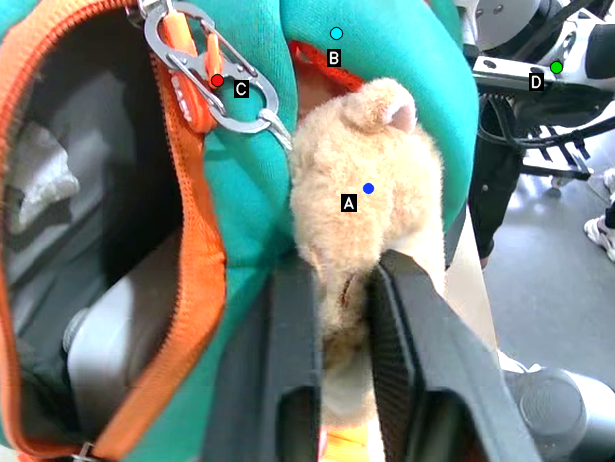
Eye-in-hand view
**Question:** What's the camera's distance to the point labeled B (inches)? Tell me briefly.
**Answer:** 4 in from the camera.

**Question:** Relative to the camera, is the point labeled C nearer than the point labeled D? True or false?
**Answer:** True

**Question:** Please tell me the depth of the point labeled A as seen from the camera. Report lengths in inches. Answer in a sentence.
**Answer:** It's about 3 in away.

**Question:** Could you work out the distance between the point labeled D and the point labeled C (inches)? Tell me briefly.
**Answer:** Roughly 10 in in a straight line.

